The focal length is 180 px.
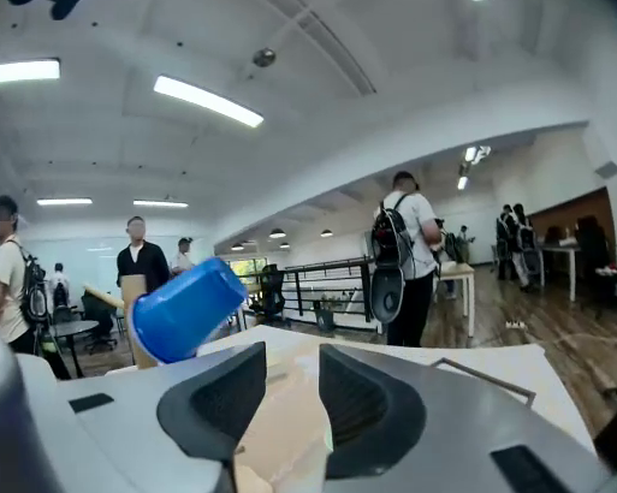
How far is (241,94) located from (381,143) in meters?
2.306

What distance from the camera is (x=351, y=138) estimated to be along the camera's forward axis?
8.658 feet

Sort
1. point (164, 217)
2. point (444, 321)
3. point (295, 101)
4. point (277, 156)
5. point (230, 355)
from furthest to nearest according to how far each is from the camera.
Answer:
point (164, 217)
point (277, 156)
point (295, 101)
point (444, 321)
point (230, 355)

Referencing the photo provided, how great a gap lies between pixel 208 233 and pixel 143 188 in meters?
2.381

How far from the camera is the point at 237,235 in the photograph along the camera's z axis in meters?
4.655

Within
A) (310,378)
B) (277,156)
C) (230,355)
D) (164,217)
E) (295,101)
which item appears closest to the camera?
(230,355)

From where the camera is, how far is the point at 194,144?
3.123 metres

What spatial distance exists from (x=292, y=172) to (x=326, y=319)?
105.14 inches

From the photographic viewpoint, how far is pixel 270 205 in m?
3.702

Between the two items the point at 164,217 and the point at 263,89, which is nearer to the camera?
the point at 263,89

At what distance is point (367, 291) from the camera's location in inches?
102.93

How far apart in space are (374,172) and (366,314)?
82.10 inches

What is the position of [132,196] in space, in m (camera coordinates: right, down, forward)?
(-4.880, -1.485, 3.717)

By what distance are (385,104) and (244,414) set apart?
3.364m

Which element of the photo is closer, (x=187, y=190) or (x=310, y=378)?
(x=310, y=378)

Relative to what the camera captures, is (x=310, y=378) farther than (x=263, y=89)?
No

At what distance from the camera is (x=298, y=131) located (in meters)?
3.201

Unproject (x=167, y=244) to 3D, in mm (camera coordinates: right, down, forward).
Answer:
(-4102, -91, 4440)

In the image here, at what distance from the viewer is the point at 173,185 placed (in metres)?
4.183

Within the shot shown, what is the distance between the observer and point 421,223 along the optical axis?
121.1 centimetres

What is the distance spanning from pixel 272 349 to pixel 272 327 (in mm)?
264

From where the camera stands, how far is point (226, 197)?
4681mm

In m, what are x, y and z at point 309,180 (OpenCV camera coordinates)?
(0.032, -1.154, 3.118)
